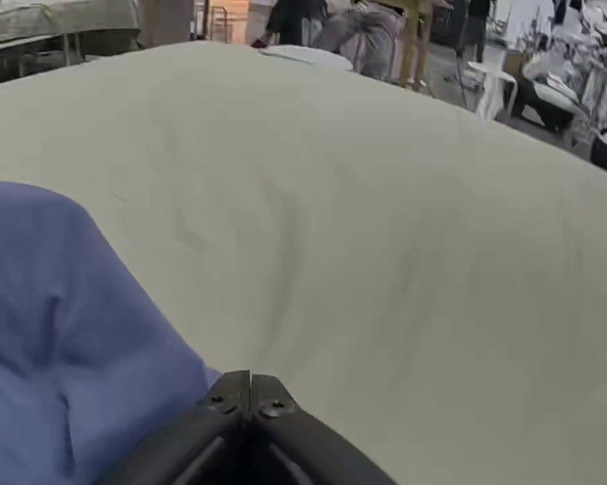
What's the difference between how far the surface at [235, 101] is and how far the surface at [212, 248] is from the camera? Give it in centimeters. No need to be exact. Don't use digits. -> thirty-one centimetres
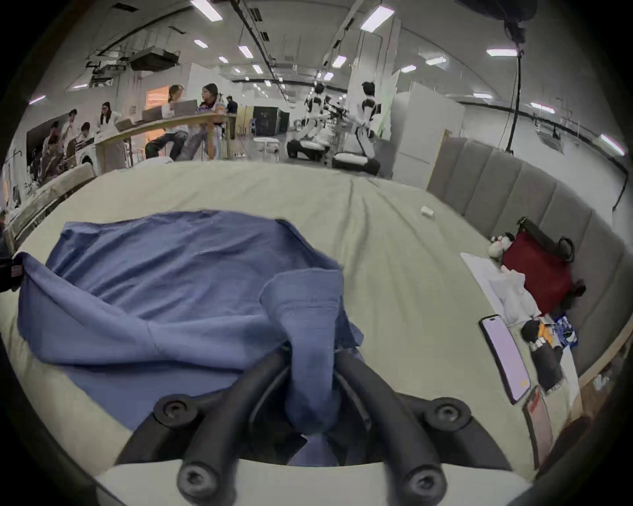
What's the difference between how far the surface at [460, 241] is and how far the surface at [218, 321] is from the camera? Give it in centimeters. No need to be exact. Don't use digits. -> thirty centimetres
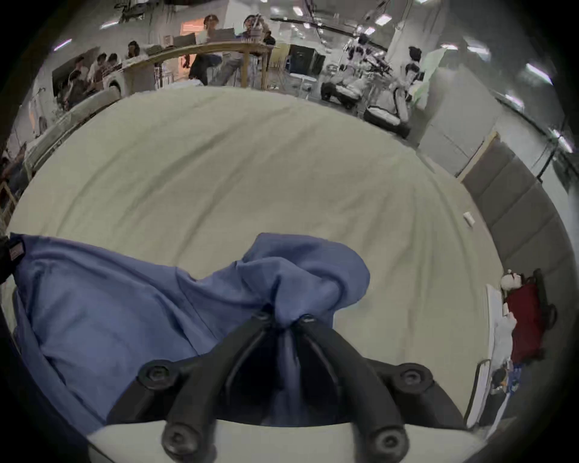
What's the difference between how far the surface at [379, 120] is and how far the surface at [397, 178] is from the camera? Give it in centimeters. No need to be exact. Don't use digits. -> one hundred forty-nine centimetres
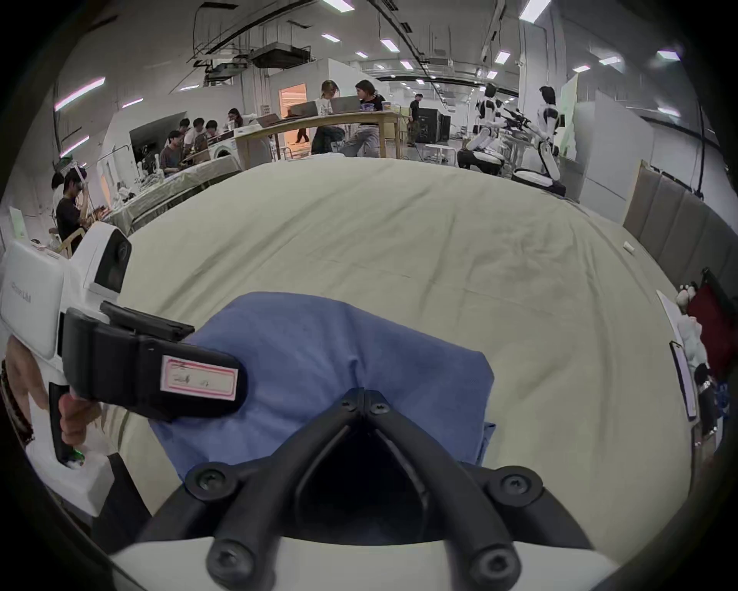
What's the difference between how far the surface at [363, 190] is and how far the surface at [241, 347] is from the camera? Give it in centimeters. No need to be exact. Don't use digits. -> thirty-five centimetres
